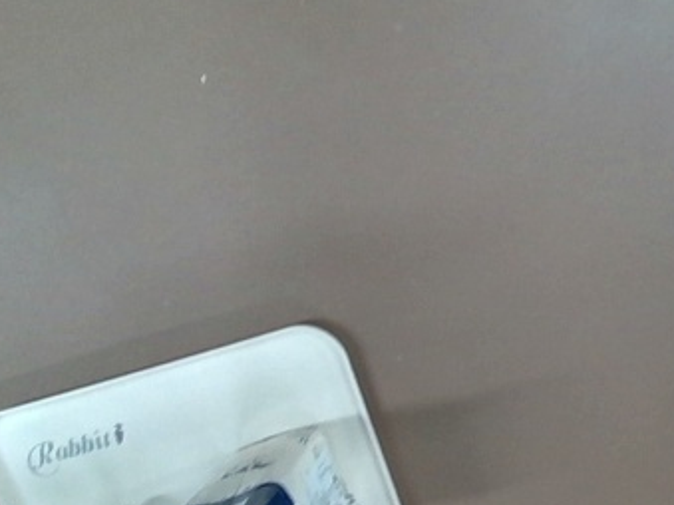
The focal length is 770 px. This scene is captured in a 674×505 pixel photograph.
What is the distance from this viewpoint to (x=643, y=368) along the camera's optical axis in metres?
0.52

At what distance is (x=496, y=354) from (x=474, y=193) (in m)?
0.12

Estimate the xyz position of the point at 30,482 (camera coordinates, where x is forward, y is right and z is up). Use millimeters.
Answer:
(628, -240, -183)

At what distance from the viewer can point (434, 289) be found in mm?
541

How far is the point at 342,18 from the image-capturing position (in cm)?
52.2

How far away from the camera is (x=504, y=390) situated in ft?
1.78

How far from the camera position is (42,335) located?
60.7cm

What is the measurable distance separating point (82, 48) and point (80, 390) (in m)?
0.24

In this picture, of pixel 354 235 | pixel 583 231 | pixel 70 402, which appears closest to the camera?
pixel 583 231

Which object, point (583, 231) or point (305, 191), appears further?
point (305, 191)

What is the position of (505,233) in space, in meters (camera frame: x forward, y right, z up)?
(0.524, 0.116, 0.013)

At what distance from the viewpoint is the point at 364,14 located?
1.704ft

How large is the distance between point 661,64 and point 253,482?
0.37 meters

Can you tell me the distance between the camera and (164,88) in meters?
0.56

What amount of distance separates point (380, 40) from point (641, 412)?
1.035 feet

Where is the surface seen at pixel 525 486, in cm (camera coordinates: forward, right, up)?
(55.3, 14.2, -17.6)

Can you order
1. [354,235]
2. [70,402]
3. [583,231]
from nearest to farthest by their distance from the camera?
[583,231] → [354,235] → [70,402]

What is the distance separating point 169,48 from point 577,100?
272 mm

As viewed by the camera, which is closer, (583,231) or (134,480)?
(583,231)

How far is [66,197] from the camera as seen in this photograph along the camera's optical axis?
0.58 m

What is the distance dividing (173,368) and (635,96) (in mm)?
378

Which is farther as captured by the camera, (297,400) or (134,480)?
(134,480)

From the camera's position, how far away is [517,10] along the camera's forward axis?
499 millimetres
